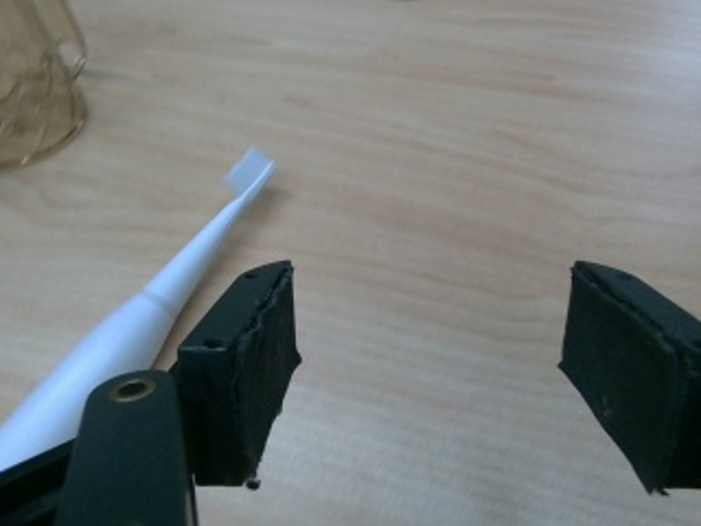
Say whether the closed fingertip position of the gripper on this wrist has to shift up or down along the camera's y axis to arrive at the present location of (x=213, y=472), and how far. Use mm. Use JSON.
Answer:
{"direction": "down", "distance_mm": 25}

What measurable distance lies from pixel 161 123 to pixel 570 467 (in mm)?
251

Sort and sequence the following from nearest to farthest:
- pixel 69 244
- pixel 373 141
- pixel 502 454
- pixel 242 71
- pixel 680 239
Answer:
pixel 502 454 → pixel 680 239 → pixel 69 244 → pixel 373 141 → pixel 242 71

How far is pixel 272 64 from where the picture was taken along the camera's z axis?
0.960 feet

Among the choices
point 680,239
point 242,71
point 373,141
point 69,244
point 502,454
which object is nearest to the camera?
point 502,454

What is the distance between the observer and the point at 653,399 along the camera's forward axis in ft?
0.23

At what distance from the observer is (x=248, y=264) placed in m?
0.20

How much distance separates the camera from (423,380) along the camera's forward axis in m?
0.16

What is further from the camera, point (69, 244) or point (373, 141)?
point (373, 141)

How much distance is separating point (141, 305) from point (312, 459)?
8.0 centimetres

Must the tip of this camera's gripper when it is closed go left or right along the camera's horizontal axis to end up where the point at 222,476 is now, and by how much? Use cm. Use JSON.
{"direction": "left", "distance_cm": 3.7}

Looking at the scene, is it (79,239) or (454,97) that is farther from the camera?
(454,97)

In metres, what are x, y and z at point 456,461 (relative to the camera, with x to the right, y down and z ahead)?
(0.033, 0.062, 0.145)

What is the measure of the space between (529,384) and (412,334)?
4.4 centimetres

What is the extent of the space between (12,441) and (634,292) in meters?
0.17

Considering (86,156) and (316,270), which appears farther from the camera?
(86,156)

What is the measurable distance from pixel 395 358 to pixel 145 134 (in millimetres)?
185

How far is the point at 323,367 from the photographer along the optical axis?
16.9 cm

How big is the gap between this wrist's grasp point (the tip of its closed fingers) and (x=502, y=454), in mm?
70

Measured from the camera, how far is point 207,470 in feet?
0.24

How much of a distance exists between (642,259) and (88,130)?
0.28m

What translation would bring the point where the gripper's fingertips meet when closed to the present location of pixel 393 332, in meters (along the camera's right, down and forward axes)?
(-0.002, 0.019, 0.064)

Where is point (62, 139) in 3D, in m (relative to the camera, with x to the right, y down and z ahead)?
(-0.148, -0.064, 0.257)

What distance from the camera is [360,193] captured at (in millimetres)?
220

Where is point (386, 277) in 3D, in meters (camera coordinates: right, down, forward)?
(0.015, 0.006, 0.190)

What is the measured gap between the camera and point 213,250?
0.647 feet

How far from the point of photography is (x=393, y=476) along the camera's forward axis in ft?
0.47
